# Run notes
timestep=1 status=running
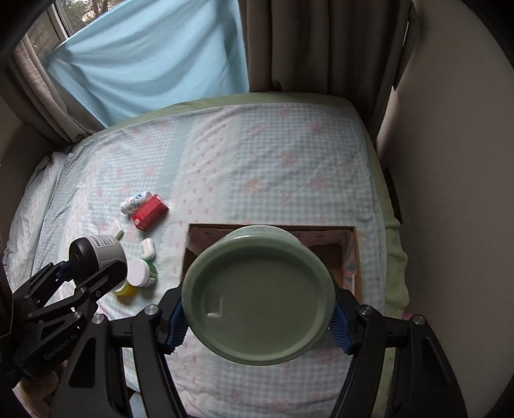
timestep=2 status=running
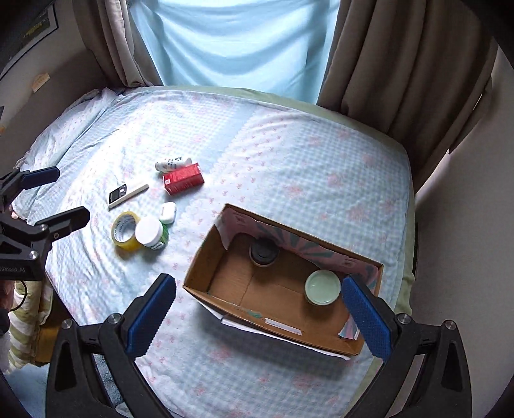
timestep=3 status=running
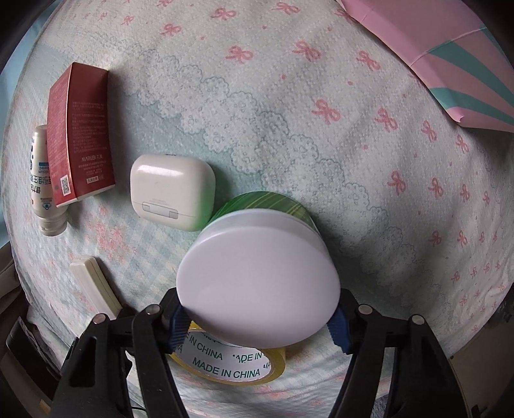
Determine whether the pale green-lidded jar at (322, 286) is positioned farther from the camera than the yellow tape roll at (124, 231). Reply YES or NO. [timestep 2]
NO
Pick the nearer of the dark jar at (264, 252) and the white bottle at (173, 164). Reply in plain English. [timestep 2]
The dark jar, it seems.
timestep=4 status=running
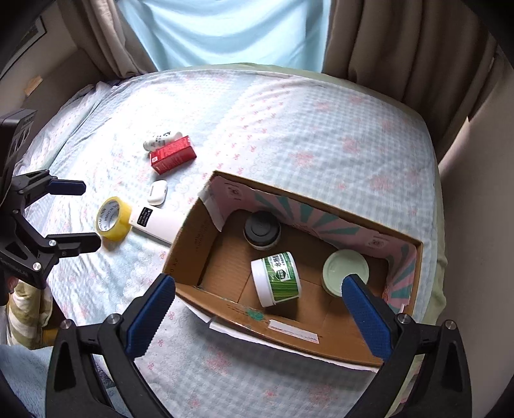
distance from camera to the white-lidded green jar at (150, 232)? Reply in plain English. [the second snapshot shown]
Estimated at 39.9 cm.
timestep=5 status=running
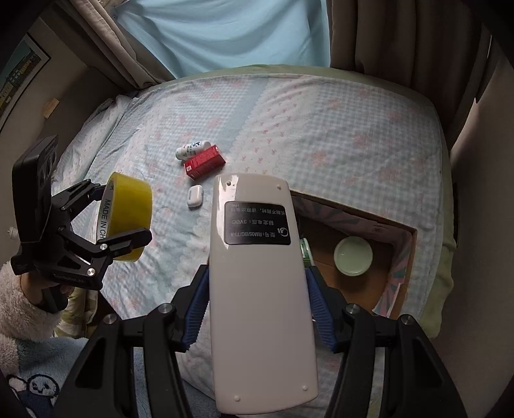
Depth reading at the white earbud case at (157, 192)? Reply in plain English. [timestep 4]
38.3 cm, roughly.
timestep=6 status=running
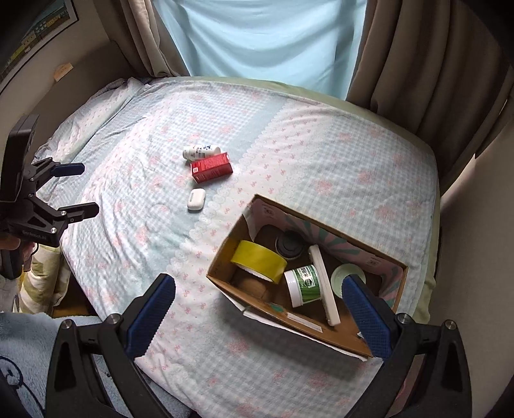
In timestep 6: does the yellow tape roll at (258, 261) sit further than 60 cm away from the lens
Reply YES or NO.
NO
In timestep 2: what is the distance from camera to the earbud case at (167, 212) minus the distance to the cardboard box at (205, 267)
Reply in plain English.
Roughly 10.2 cm farther from the camera.
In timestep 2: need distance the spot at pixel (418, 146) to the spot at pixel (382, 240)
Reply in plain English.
About 50.4 cm, straight-line.
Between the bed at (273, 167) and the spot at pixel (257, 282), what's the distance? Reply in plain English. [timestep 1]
Close to 46.0 cm.
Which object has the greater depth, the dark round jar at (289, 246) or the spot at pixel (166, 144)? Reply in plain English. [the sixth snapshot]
the spot at pixel (166, 144)
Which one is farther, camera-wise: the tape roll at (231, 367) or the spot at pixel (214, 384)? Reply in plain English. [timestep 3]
I'd go with the spot at pixel (214, 384).
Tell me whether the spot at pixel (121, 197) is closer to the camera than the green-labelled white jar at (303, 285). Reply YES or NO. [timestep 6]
NO
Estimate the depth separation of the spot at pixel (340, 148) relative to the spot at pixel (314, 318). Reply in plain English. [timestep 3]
Around 2.3 cm, I think.
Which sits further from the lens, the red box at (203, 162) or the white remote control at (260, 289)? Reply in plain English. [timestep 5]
The farther one is the red box.
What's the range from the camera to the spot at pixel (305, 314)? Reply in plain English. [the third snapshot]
It's about 7.4 cm away.
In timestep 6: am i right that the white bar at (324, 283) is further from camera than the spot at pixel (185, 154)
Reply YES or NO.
NO
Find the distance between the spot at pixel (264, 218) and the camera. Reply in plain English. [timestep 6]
40.9 cm, roughly.
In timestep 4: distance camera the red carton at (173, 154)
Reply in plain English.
The camera is 39.2 cm from the red carton at (173, 154).
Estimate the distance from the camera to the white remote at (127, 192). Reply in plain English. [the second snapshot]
Close to 48.9 cm.
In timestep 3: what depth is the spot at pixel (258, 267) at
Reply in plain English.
6.7 cm from the camera.
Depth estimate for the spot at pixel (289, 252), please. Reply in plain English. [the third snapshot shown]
I'd say 6.5 cm.
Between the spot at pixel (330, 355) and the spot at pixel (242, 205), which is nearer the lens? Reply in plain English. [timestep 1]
The spot at pixel (330, 355) is closest.
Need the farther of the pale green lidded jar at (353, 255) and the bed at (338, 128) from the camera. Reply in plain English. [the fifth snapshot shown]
The bed sits farther back.
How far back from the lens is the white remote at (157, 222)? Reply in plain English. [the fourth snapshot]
36.2 cm, roughly.
